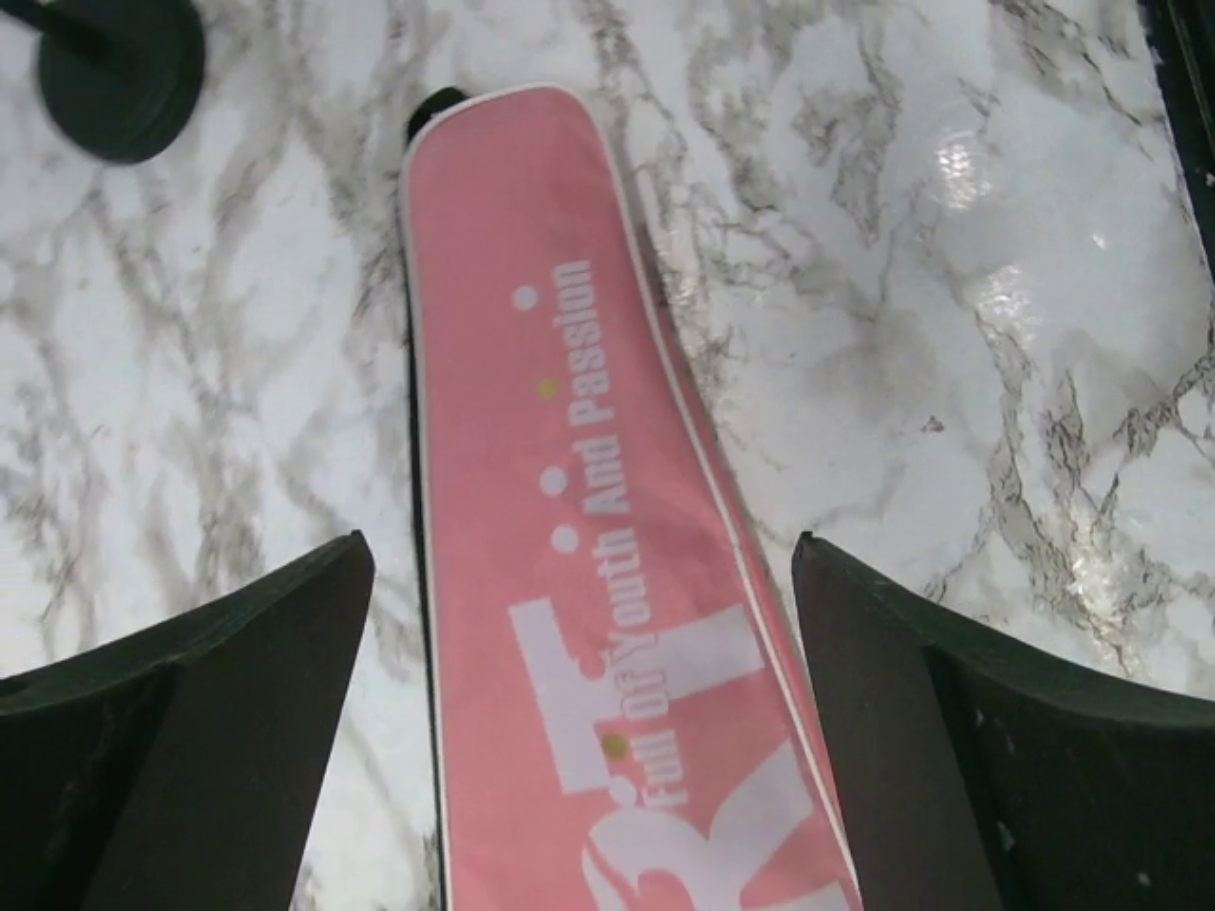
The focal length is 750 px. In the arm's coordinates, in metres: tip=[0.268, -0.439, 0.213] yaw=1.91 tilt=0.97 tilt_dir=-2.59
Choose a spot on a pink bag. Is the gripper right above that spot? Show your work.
Pink bag: at (635, 758)
Where the gripper would land: (713, 532)
Offset right in the picture ≈ -0.032 m
Offset up in the picture ≈ -0.091 m
Picture right, in the arm's axes = (cos(yaw), sin(yaw)) = (cos(1.91), sin(1.91)) = (-0.333, 0.943)
Picture up, in the arm's axes = (-sin(yaw), cos(yaw)) = (-0.943, -0.333)
Move = offset right · picture right + offset up · picture up = -0.032 · (-0.333, 0.943) + (-0.091) · (-0.943, -0.333) = (0.096, 0.000) m
New position = tip + move = (0.268, -0.439) + (0.096, 0.000) = (0.364, -0.439) m
Length of the move = √(0.096² + 0.000²) = 0.096 m
Lined up (within 0.02 m)? 0.096 ≥ 0.02, so no
